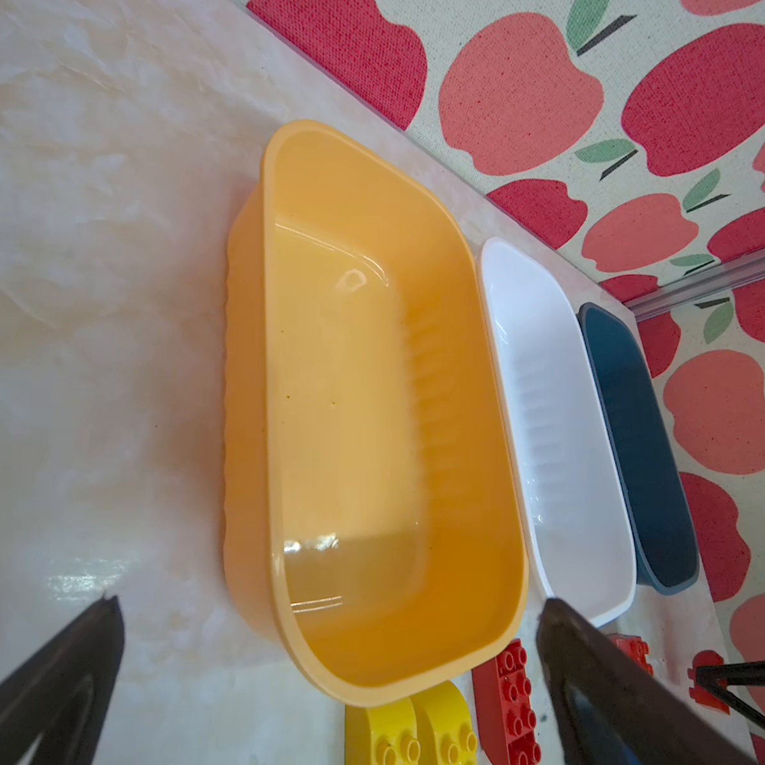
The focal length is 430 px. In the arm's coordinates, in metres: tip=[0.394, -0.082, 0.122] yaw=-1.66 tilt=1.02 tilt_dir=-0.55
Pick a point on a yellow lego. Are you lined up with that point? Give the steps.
Yellow lego: pixel (382, 728)
Spot straight below the gripper: (162, 598)
Gap right in the picture: about 0.108 m
Gap up in the picture: about -0.056 m
Picture right, in the arm's axes = (cos(yaw), sin(yaw)) = (cos(-1.66), sin(-1.66)) = (-0.089, -0.996)
Picture up, in the arm's axes = (-sin(yaw), cos(yaw)) = (0.996, -0.089)
Move = gap right * picture right + gap up * picture up = 0.108 * (-0.089, -0.996) + (-0.056) * (0.996, -0.089) = (-0.065, -0.103) m
Goal = tip + move = (0.394, -0.082) + (-0.065, -0.103) = (0.329, -0.185) m
Length of the move = sqrt((-0.065)^2 + (-0.103)^2) = 0.122 m
Lined up (within 0.02 m)? 0.122 >= 0.02, so no
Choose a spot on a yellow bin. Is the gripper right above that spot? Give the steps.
Yellow bin: pixel (378, 569)
Spot straight below the gripper: (162, 598)
Gap right in the picture: about 0.120 m
Gap up in the picture: about 0.011 m
Picture right, in the arm's axes = (cos(yaw), sin(yaw)) = (cos(-1.66), sin(-1.66)) = (-0.089, -0.996)
Picture up, in the arm's axes = (-sin(yaw), cos(yaw)) = (0.996, -0.089)
Move = gap right * picture right + gap up * picture up = 0.120 * (-0.089, -0.996) + 0.011 * (0.996, -0.089) = (0.000, -0.120) m
Goal = tip + move = (0.394, -0.082) + (0.000, -0.120) = (0.394, -0.202) m
Length of the move = sqrt(0.000^2 + (-0.120)^2) = 0.120 m
Lined up (within 0.02 m)? 0.120 >= 0.02, so no
